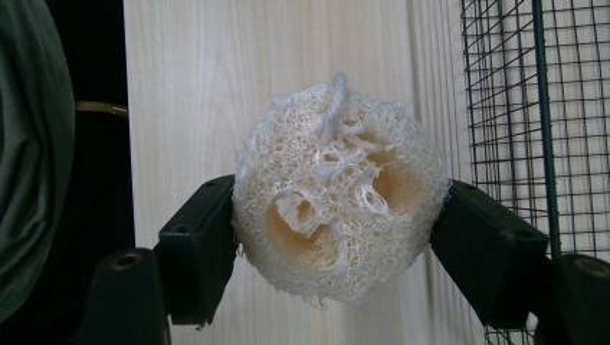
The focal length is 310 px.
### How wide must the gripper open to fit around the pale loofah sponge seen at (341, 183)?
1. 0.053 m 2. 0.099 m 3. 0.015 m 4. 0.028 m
1

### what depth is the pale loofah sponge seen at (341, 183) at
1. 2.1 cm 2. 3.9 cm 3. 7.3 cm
3

